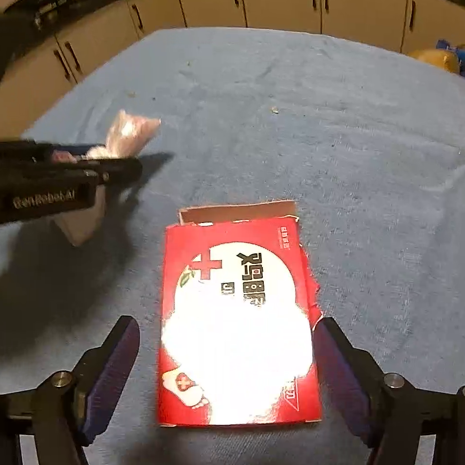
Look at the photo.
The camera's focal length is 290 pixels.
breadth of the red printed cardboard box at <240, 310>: 7.3 cm
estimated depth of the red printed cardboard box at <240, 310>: 12.6 cm
